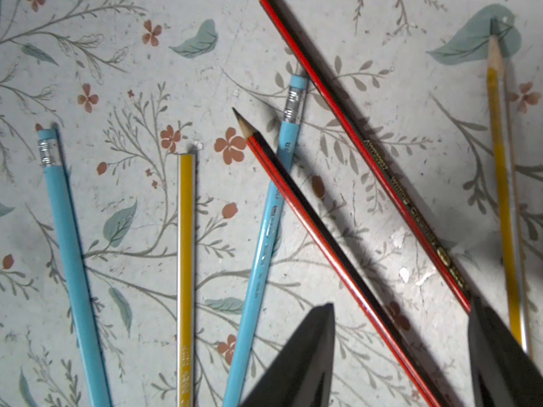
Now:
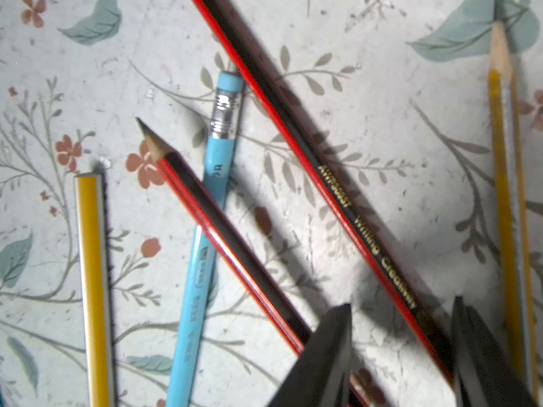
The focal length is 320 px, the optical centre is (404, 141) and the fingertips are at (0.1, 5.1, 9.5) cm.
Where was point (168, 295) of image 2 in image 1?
[241, 247]
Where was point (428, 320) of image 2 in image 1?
[446, 256]
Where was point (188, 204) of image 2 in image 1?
[268, 171]
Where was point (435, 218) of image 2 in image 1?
[448, 180]
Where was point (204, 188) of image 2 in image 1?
[278, 159]
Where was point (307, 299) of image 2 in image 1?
[350, 247]
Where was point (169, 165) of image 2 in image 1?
[255, 141]
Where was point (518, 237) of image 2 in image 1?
[511, 193]
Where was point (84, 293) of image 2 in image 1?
[179, 245]
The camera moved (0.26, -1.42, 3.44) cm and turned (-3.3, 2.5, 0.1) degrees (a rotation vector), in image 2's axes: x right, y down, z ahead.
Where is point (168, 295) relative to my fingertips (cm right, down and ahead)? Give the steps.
Match in image 1: (241, 247)
Lens distortion: small
With the camera's turn undone = (241, 247) rotated by (3.3, -2.5, -0.1) degrees = (226, 229)
Disparity in y = 229 - 295 = -66 px
Pixels from centre = 229 - 141 = 88 px
Depth = (focal length * move down - pixels from centre * move ahead) / disparity = (320 * (-1.42) - 88 * 3.44) / (-66) = (-454.4 - 302.72) / (-66) = -757.12 / (-66) = 11.5 cm
Right of the camera ~ -8.5 cm
Down from the camera ~ 5.2 cm
From the fingertips = (right, down, depth) - fingertips = (-8.5, 5.2, 11.5) - (0.1, 5.1, 9.5) = (-8.6, 0.1, 2.0) cm
Would the fingertips close on that exact spot? no
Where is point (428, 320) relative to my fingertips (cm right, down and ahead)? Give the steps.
Match in image 1: (446, 256)
Lens distortion: small
With the camera's turn undone = (446, 256) rotated by (3.3, -2.5, -0.1) degrees = (431, 235)
Disparity in y = 235 - 320 = -85 px
Pixels from centre = 235 - 141 = 94 px
Depth = (focal length * move down - pixels from centre * move ahead) / disparity = (320 * (-1.42) - 94 * 3.44) / (-85) = (-454.4 - 323.36) / (-85) = -777.76 / (-85) = 9.2 cm
Right of the camera ~ 0.7 cm
Down from the camera ~ 4.8 cm
From the fingertips = (right, down, depth) - fingertips = (0.7, 4.8, 9.2) - (0.1, 5.1, 9.5) = (0.6, -0.3, -0.3) cm
Would the fingertips close on that exact spot? yes
